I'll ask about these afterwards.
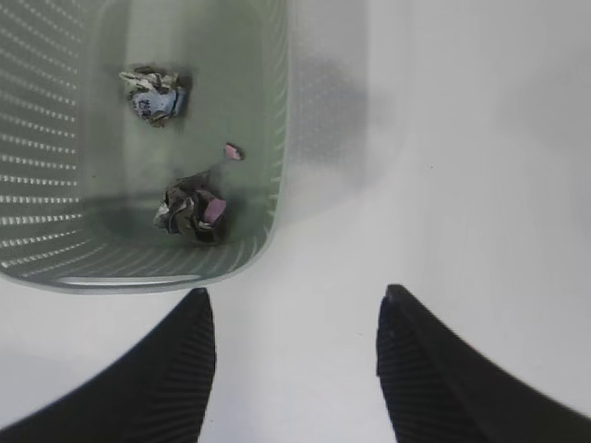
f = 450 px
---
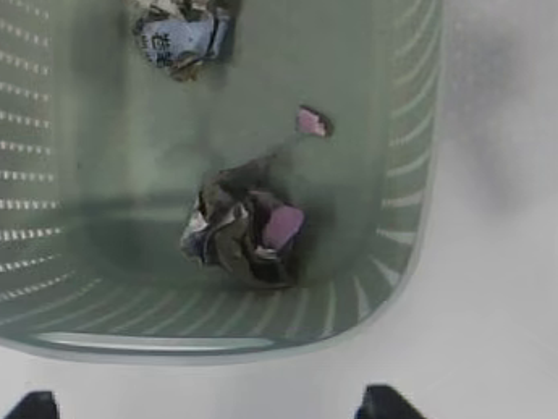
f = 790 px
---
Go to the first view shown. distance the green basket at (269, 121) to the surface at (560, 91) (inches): 7.6
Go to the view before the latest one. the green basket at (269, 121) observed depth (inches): 11.8
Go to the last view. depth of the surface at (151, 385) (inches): 11.9
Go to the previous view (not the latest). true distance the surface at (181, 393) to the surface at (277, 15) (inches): 9.8
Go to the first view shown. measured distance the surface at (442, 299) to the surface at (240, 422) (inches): 6.0
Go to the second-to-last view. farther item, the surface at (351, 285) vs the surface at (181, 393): surface at (351, 285)
